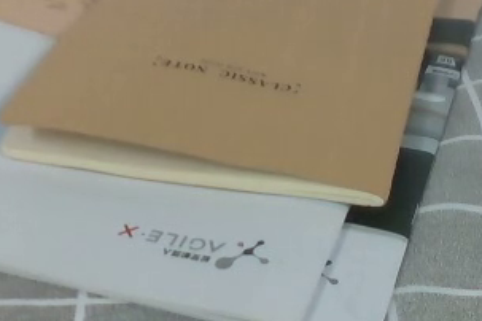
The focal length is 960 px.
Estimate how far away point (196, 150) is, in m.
0.341
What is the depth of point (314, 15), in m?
0.415
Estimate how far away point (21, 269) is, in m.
0.313
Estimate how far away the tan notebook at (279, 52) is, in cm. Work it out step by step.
Real size ≈ 14.6 cm
Edge pixels: (68, 28), (417, 69)
Apparent size = √((417 - 68)² + (69 - 28)²) = 351 px
Distance = focal length × real size / apparent size = 960 × 14.6 / 351 = 39.9 cm
